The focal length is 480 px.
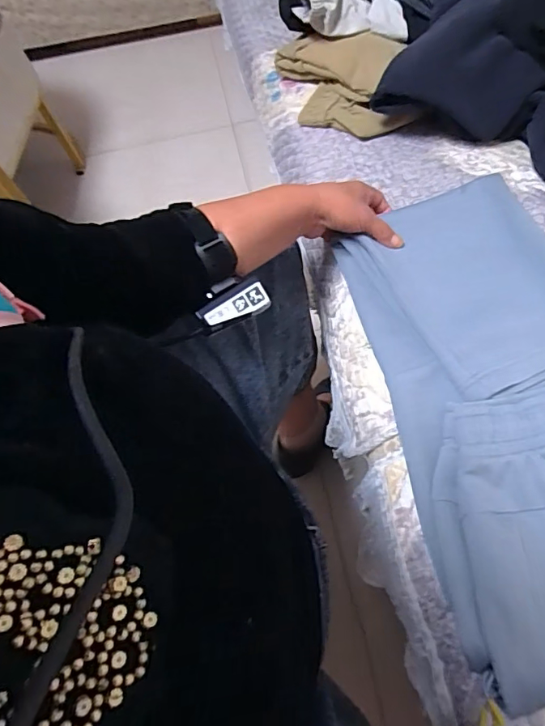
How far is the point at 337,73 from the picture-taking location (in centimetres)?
68.5

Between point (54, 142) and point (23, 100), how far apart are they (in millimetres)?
398

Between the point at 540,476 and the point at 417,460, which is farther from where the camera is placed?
the point at 417,460

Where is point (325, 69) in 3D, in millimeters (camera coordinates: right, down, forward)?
(93, -463, 699)

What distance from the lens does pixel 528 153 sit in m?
0.595

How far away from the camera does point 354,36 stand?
0.689m

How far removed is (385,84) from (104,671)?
655 millimetres

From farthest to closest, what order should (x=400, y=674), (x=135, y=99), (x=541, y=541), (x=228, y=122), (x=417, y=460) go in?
(x=135, y=99) > (x=228, y=122) > (x=400, y=674) > (x=417, y=460) > (x=541, y=541)

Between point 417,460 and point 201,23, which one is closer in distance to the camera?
point 417,460

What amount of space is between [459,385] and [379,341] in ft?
0.307

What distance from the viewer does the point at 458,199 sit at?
0.545m

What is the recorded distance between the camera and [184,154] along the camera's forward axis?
4.783 feet

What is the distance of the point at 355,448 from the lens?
0.528m

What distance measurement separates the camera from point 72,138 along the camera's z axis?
1.472 meters

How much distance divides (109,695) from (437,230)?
50.6 cm

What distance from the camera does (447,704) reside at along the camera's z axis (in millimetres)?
397

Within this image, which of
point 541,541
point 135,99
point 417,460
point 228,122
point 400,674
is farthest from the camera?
point 135,99

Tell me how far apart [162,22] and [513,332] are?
1741 millimetres

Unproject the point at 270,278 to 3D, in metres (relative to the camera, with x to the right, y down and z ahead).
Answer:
(0.010, -0.103, 0.554)

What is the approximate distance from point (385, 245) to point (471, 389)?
0.646 ft

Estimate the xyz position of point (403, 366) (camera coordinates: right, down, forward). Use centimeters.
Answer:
(14.0, -0.2, 46.6)

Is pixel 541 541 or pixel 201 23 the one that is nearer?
pixel 541 541

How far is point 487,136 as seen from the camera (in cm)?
60.8
